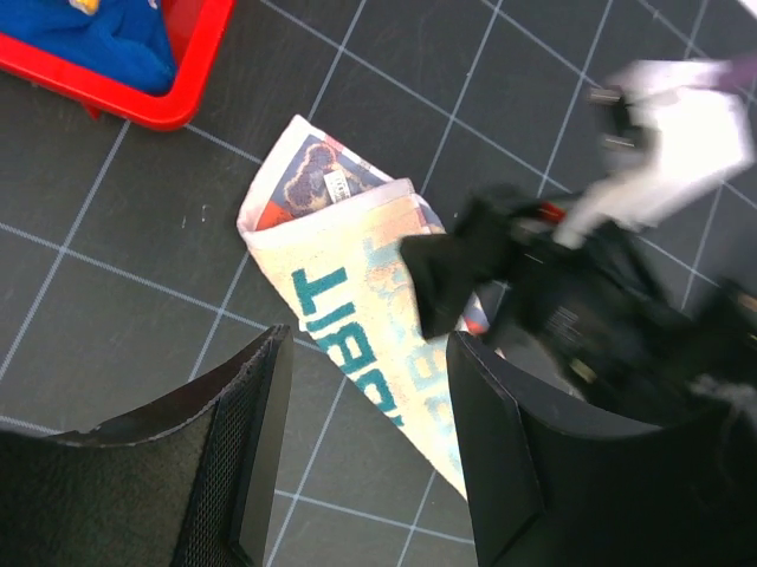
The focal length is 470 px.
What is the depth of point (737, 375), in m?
0.144
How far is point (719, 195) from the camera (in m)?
0.500
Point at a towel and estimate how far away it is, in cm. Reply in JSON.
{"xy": [324, 219], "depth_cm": 32.6}
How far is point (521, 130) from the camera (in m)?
0.408
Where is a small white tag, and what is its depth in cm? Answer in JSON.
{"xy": [335, 180], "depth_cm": 34.6}
